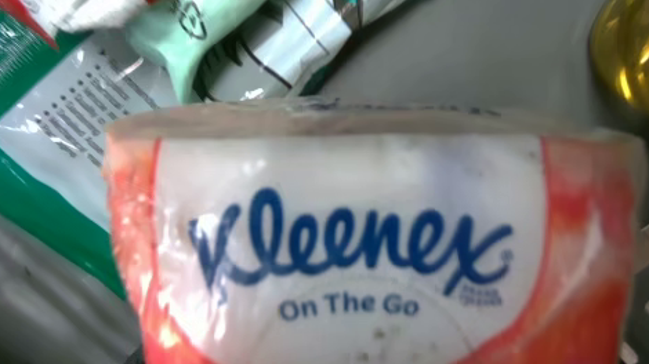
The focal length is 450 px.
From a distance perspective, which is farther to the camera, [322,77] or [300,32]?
[322,77]

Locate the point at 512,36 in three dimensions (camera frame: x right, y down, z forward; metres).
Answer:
(0.062, -0.048, 0.139)

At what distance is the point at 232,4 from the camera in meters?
0.113

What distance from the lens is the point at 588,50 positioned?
13.6 cm

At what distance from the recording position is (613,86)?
12.4 cm

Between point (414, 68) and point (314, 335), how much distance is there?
4.40 inches

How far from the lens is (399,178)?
52mm

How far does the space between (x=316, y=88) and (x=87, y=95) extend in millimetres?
71

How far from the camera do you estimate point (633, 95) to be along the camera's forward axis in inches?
4.59

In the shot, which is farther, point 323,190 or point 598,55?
point 598,55

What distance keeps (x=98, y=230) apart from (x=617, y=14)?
178mm

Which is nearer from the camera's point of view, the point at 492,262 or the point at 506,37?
the point at 492,262

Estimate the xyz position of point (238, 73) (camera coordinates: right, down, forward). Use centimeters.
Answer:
(-2.5, -3.2, 13.4)

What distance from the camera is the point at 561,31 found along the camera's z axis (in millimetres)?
136

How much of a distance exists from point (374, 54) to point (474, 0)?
3.6 centimetres

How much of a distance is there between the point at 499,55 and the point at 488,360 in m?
0.114

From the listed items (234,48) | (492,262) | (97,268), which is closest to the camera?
(492,262)

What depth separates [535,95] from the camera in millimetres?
143

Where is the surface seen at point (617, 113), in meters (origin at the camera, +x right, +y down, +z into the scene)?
(0.098, -0.023, 0.139)

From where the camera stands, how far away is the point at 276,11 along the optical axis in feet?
0.410

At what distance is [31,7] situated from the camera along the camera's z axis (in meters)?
0.107

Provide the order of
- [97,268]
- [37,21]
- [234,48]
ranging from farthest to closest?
[97,268], [234,48], [37,21]

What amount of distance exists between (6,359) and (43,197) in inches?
2.74
